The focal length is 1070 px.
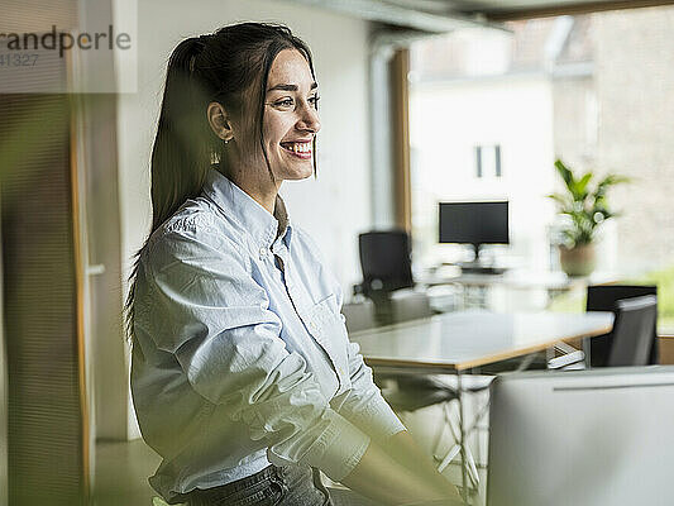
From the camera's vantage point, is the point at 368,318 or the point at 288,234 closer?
the point at 288,234

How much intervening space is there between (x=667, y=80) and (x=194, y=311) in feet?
18.4

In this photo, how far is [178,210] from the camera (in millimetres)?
1098

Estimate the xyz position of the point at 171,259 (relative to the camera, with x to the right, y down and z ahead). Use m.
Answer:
(-0.16, 0.01, 1.05)

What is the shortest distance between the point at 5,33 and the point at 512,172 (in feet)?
15.1

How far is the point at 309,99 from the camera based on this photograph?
1166mm

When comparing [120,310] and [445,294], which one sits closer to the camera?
[120,310]

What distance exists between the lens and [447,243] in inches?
247

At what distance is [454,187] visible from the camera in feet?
21.9

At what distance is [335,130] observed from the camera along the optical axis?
625 centimetres

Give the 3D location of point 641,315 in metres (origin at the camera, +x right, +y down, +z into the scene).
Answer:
(0.96, 0.20, 3.40)

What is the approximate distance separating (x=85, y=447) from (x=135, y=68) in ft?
2.87

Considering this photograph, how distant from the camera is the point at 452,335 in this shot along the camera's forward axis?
3.31 metres

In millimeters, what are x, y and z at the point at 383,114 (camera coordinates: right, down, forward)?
(294, -871, 6742)

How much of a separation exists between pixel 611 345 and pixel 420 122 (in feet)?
12.3

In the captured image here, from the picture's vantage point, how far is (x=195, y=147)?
1184 millimetres

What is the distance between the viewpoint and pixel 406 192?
682cm

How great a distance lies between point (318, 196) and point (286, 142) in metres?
4.94

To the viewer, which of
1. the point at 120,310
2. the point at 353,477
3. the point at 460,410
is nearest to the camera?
the point at 353,477

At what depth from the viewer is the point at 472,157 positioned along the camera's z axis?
6696 mm

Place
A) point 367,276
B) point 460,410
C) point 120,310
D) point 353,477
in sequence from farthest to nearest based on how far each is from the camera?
point 367,276 → point 460,410 → point 120,310 → point 353,477

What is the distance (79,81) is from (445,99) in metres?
4.82
